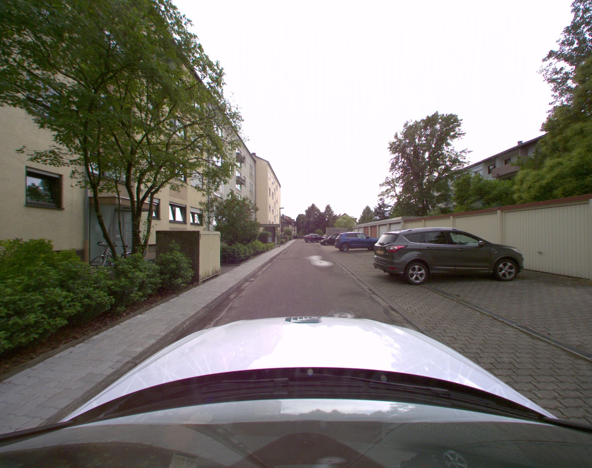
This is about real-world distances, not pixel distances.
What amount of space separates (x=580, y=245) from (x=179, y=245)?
11.6 metres

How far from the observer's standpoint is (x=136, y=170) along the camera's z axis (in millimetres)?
4519

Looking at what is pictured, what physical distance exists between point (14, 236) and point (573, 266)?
52.7 ft

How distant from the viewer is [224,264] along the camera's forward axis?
33.7 feet

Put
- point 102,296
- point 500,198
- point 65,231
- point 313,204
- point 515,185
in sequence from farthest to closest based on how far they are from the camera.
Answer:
point 313,204 → point 500,198 → point 515,185 → point 65,231 → point 102,296

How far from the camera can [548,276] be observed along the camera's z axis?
22.4 ft

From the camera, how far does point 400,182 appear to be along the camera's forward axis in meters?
37.1

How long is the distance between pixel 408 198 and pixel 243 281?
33945 millimetres

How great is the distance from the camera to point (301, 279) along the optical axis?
732 centimetres

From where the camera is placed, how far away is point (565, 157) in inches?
352

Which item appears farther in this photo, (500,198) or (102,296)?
(500,198)

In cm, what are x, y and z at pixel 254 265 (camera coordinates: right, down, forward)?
(-215, 152, 1049)

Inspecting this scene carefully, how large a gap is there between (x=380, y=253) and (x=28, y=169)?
35.7 ft

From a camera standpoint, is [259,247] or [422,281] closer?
[422,281]

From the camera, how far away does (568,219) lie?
6757 mm

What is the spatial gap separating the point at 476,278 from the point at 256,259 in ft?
31.7

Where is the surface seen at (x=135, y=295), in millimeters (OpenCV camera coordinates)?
(-2928, 1101, 3945)

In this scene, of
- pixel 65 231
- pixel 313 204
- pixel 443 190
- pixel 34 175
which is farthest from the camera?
pixel 313 204

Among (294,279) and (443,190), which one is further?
(443,190)

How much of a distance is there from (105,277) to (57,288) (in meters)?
0.82

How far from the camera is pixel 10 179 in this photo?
6004 millimetres

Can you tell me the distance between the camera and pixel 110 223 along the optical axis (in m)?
8.14

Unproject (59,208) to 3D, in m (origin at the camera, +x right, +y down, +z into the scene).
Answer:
(-7.87, -0.78, 7.23)
